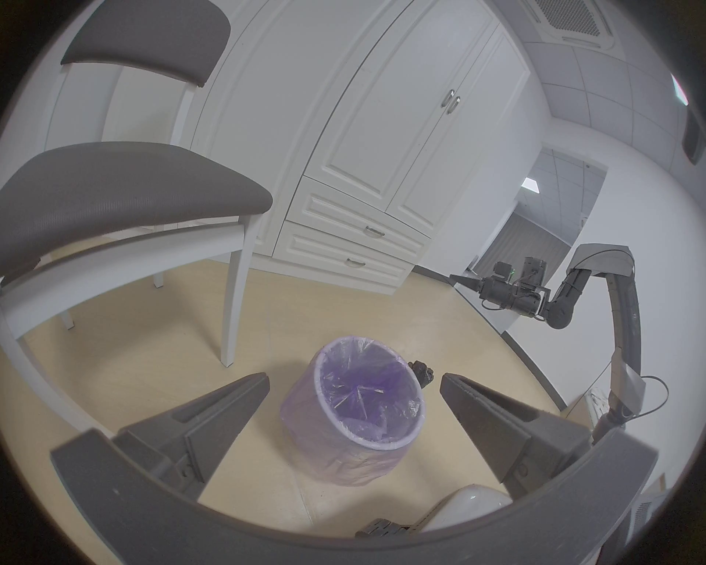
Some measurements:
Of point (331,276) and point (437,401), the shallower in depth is point (437,401).
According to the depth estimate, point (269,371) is 18.7 in from the camera.
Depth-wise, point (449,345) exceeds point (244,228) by 33.0 in.
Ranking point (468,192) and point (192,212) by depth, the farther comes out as point (468,192).
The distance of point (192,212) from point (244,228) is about 4.6 in.
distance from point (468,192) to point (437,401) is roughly 73.1 in
